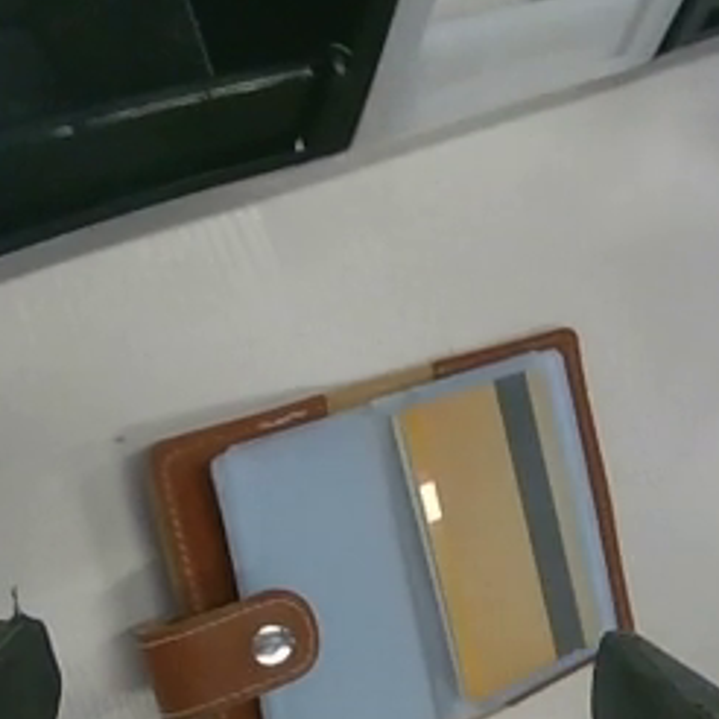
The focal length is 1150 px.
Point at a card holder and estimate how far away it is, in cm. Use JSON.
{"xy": [299, 638], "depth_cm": 25.8}
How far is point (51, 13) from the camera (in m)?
0.252
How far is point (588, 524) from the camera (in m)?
0.353
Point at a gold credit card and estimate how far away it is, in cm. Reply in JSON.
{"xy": [489, 457], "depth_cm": 32.6}
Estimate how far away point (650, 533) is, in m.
0.382
